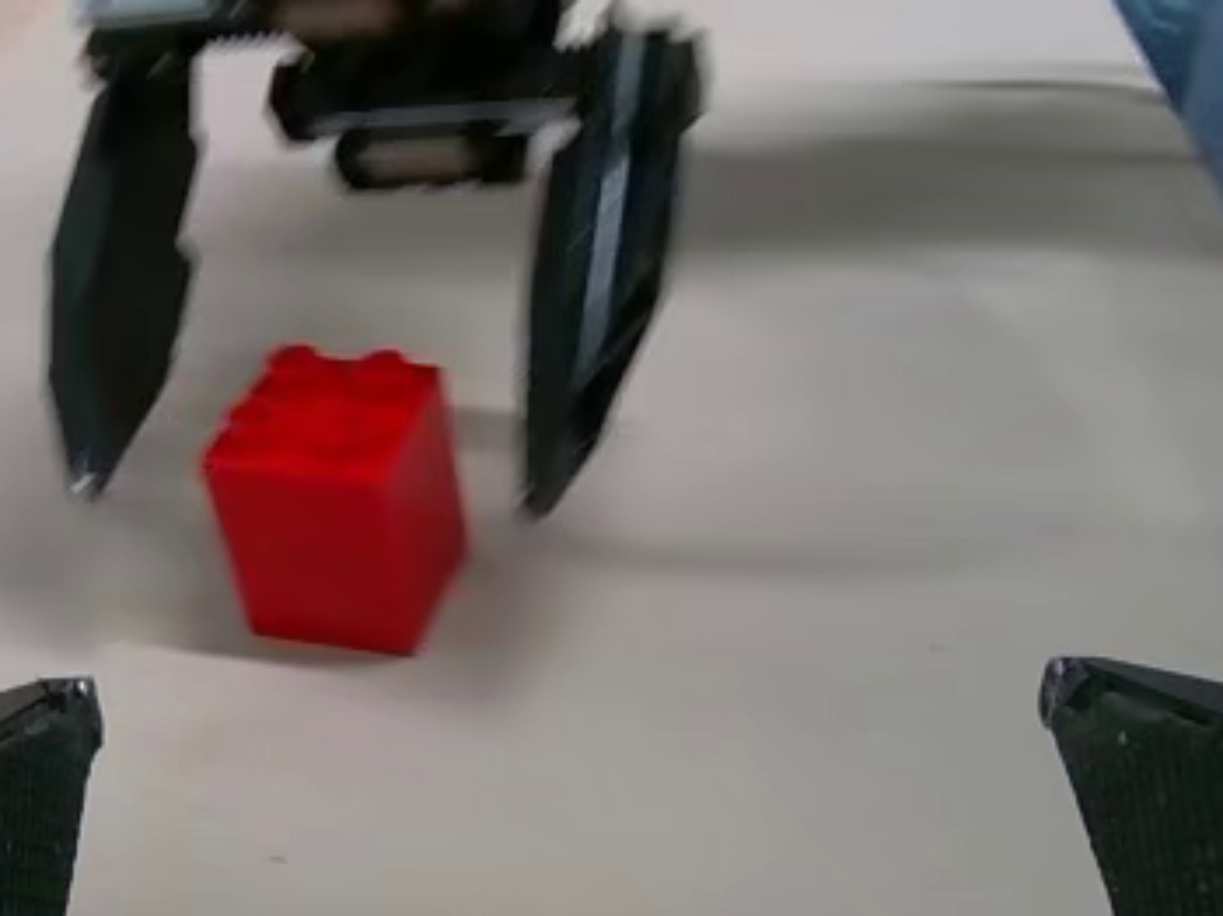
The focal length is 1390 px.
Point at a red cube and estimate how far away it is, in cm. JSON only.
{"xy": [340, 494], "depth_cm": 20.9}
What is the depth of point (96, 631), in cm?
25.1
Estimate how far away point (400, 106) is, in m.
0.230
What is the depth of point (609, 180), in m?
0.201
